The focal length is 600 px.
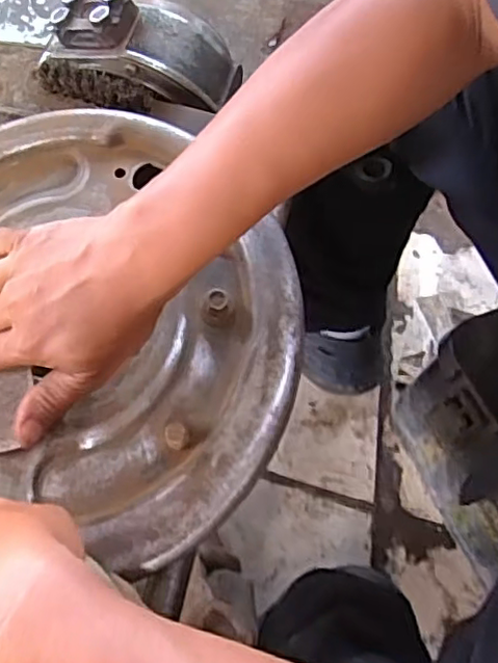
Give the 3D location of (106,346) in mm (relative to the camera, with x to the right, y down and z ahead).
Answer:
(-78, 4, 331)

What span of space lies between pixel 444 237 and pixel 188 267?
60.2 centimetres

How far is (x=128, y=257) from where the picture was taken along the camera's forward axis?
0.314m

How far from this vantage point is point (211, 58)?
1.620 ft

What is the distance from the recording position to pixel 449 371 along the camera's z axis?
1.914 feet

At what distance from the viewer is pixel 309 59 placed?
28.8cm

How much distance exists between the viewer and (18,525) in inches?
9.78

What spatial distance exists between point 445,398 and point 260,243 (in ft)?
0.889

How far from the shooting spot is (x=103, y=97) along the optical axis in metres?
0.437

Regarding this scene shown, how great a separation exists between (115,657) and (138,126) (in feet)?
1.060

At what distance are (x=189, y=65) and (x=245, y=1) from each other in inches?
24.61

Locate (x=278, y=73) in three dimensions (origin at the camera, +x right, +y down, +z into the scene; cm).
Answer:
(1.7, -13.6, 29.8)

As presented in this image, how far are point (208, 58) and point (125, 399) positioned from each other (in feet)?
0.986

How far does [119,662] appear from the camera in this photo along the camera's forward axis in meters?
0.214

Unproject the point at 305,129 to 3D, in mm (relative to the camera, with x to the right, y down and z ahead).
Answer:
(28, -103, 296)

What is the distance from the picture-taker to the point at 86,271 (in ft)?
1.047

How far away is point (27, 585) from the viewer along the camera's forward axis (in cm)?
22.0

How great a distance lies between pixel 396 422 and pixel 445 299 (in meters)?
0.176
